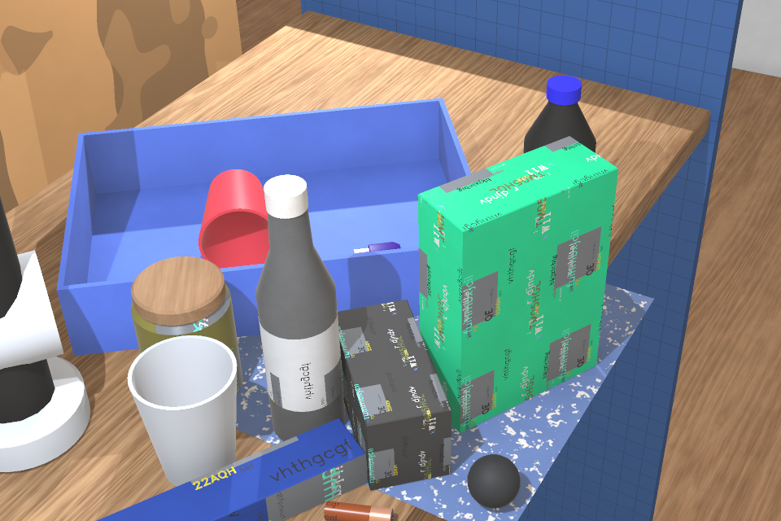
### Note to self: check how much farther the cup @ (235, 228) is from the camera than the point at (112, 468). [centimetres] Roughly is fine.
23cm

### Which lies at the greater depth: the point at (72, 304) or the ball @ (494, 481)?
The point at (72, 304)

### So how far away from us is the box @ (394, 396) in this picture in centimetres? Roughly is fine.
85cm

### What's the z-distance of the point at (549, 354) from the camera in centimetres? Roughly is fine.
92cm

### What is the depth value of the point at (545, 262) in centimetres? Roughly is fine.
86cm

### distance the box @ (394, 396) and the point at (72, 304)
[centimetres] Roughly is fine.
31cm

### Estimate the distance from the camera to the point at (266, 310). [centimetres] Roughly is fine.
83cm

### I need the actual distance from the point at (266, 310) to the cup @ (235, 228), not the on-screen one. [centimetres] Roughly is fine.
31cm

